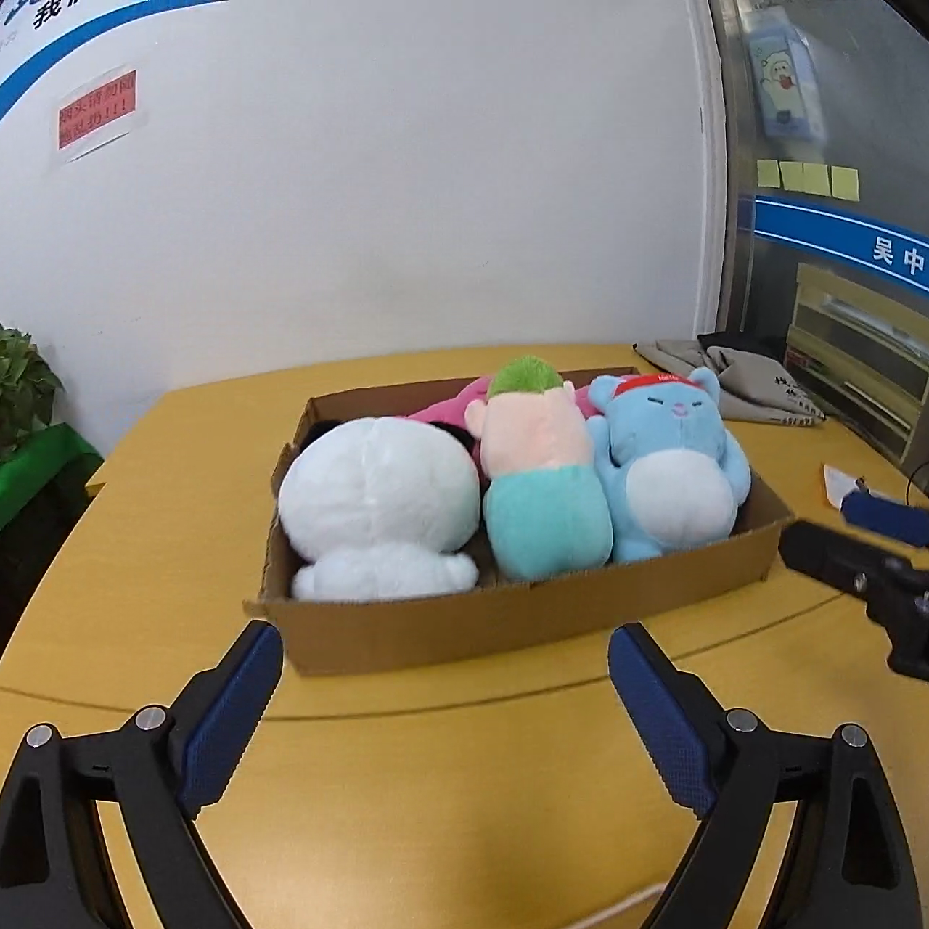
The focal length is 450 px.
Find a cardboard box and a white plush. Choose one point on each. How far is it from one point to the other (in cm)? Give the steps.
Cardboard box: pixel (493, 617), depth ≈ 29.0 cm
White plush: pixel (377, 483), depth ≈ 30.4 cm
Difference in the image plane ≈ 11.9 cm
Depth difference = 30.4 − 29.0 = 1.4 cm
Total distance = √(difference in the image plane² + depth difference²) = √(11.9² + 1.4²) = 12.0 cm
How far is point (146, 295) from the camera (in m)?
0.730
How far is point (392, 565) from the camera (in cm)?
30.2
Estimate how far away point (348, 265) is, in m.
0.790
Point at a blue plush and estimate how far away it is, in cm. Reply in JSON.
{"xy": [670, 467], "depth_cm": 33.2}
